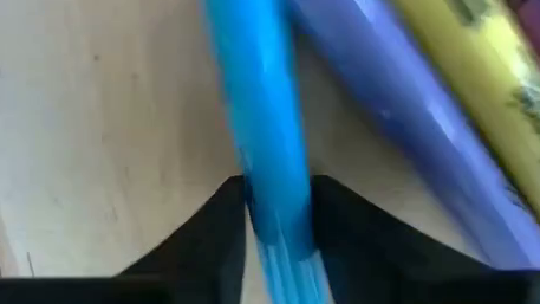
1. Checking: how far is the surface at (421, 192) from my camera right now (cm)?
The distance between the camera and the surface at (421, 192) comes out to 10.1 centimeters.
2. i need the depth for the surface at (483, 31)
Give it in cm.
In this image, the depth of the surface at (483, 31) is roughly 7.2 centimeters.
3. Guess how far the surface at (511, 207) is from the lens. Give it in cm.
Seen from the camera, the surface at (511, 207) lies at a depth of 8.4 centimeters.
